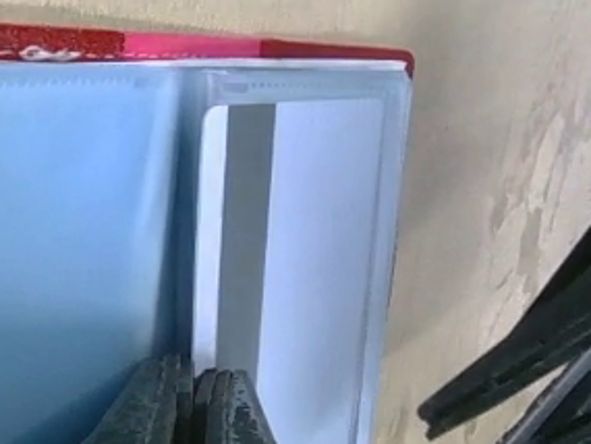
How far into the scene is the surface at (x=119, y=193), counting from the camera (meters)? around 0.129 m
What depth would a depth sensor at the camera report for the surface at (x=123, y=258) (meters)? around 0.132 m
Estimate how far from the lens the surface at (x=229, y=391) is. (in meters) around 0.123 m
